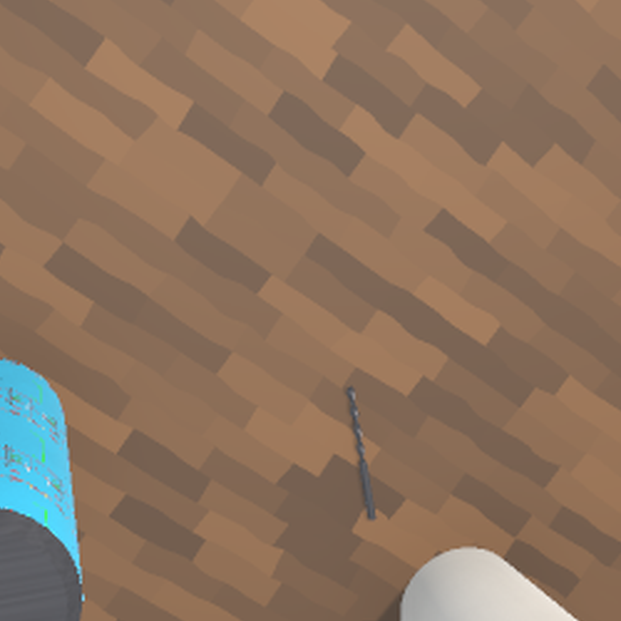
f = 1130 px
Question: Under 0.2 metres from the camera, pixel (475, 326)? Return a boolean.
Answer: false

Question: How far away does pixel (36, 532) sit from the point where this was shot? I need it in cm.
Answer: It's about 27.7 centimetres away.

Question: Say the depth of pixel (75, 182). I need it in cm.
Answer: Depth: 38.7 centimetres.

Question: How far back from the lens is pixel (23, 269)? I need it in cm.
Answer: Pixel (23, 269) sits about 39.1 centimetres away.

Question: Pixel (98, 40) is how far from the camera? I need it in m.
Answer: 0.377 metres.

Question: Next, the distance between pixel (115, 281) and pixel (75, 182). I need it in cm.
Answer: Estimated: 3.8 centimetres.

